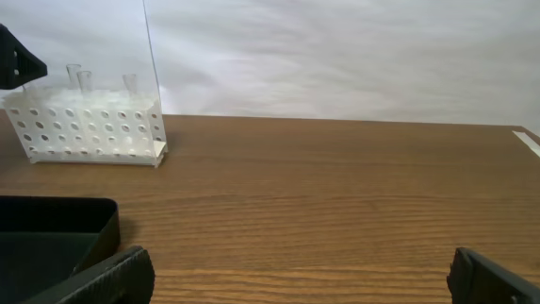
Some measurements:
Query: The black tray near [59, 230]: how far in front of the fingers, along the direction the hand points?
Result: 18.2 centimeters
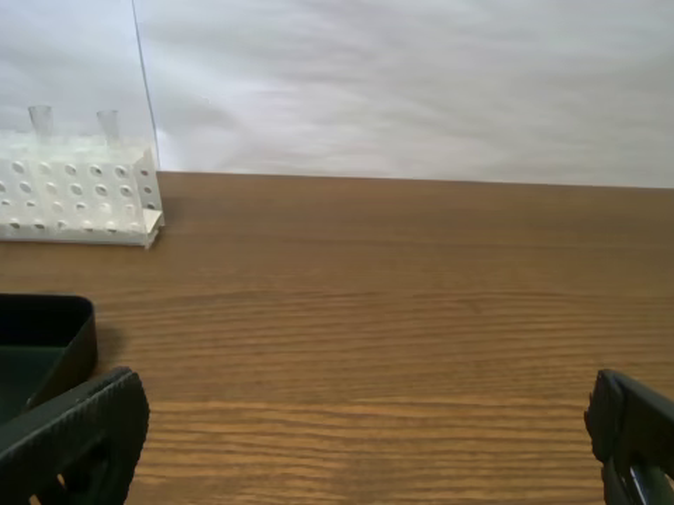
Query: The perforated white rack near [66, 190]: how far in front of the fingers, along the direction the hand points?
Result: 32.2 centimeters
